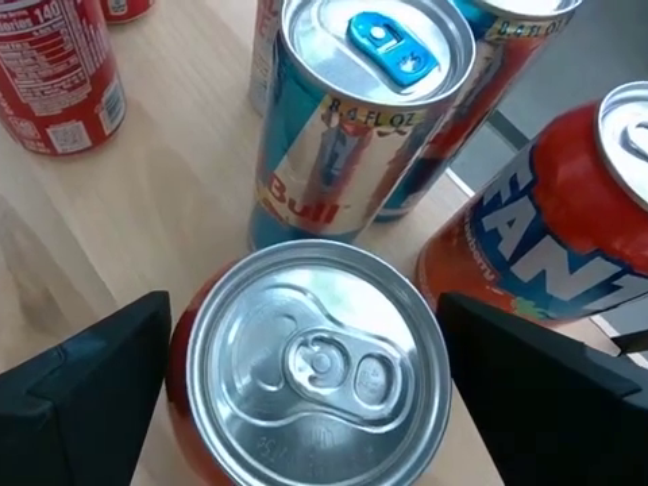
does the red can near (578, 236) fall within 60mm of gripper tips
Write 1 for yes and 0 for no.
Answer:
0
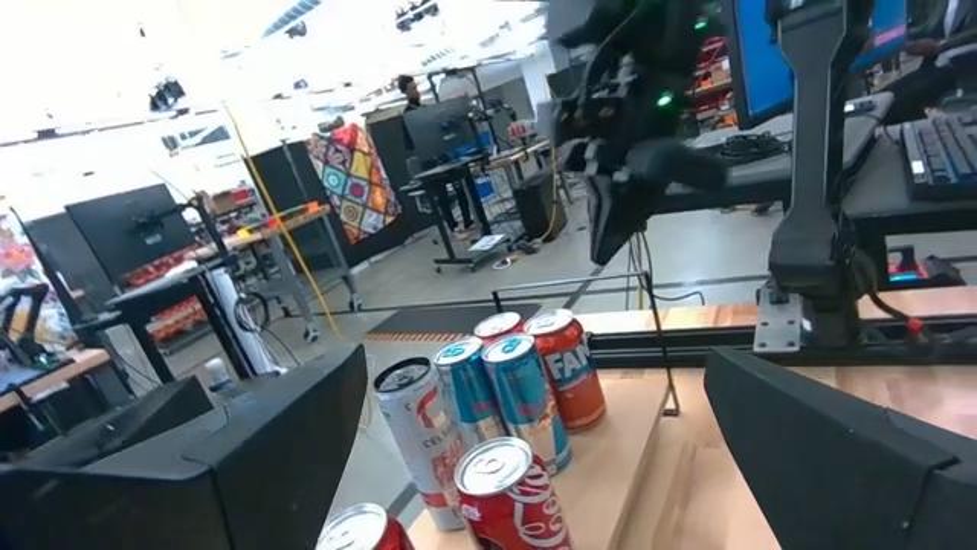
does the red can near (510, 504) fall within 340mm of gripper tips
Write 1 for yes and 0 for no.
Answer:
1
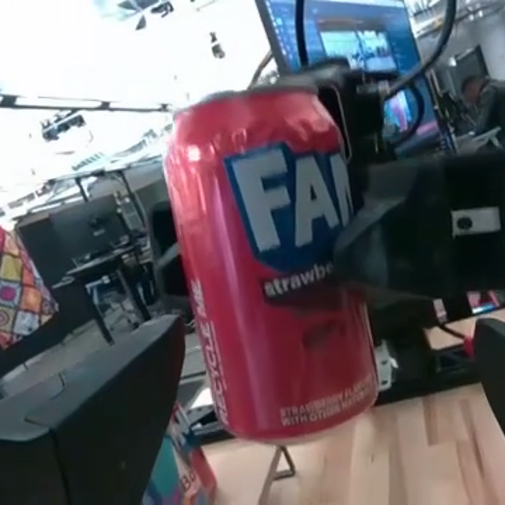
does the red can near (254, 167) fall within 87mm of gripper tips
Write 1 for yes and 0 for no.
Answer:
1
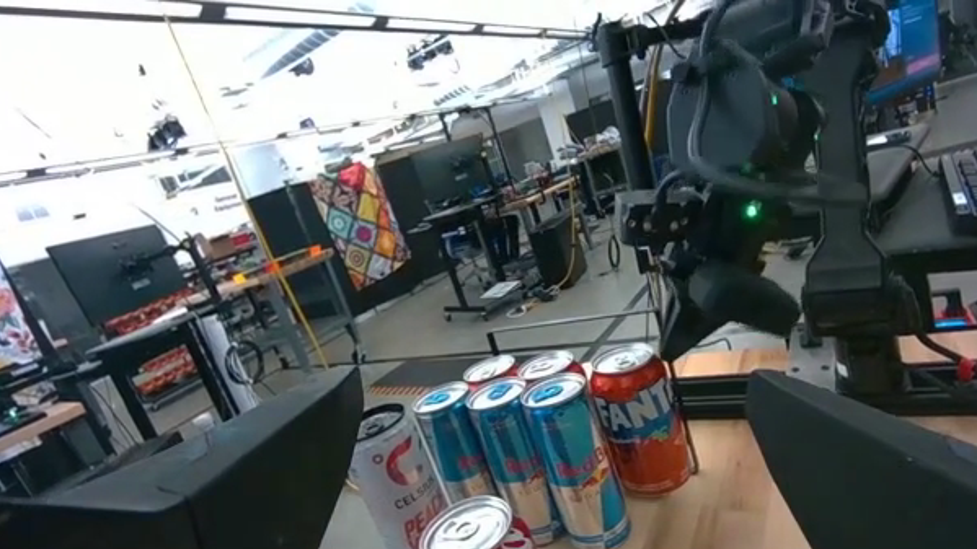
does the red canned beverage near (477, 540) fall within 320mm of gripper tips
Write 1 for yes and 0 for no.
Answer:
1
